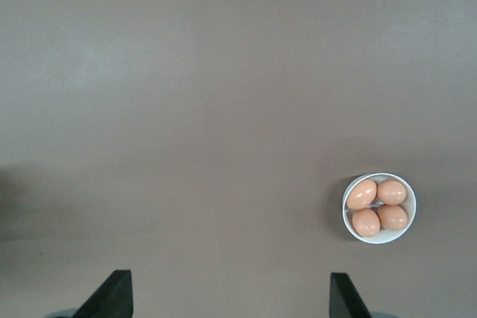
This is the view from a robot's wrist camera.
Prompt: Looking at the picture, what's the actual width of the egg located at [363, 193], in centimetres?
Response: 3.6 centimetres

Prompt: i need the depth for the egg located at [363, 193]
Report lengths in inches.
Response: 21.3 inches

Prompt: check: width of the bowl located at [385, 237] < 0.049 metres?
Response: no

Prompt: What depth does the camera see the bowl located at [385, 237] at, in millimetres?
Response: 548 millimetres

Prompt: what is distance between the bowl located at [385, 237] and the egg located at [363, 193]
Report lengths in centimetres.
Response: 8.2 centimetres

